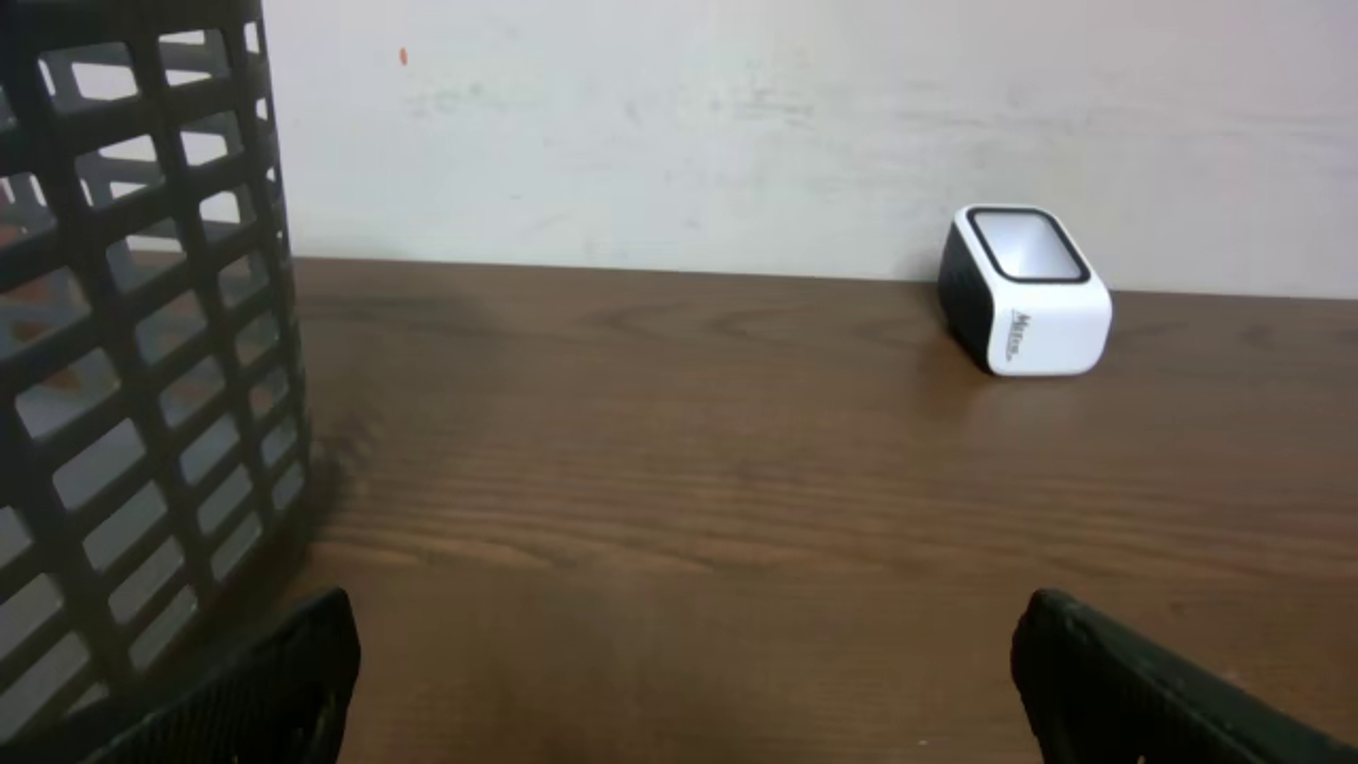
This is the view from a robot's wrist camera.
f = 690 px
<question>distance from camera to the scanner at pixel [1025, 287]?</question>
<answer>Around 0.45 m</answer>
<question>Is the breadth of the scanner at pixel [1025, 287] smaller than 0.057 m? Yes or no?</question>
<answer>No</answer>
